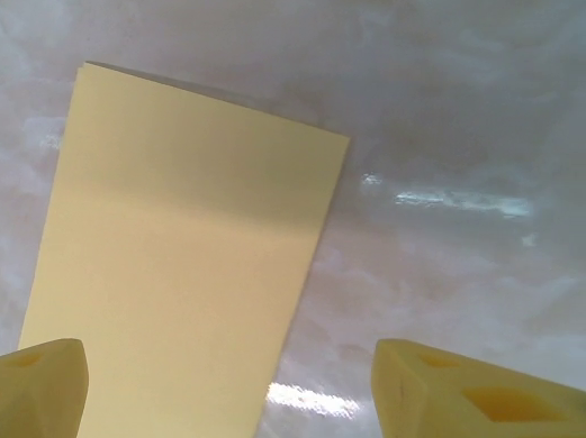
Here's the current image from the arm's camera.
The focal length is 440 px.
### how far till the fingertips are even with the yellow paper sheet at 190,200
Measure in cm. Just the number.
6.4

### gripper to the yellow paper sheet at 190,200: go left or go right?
left

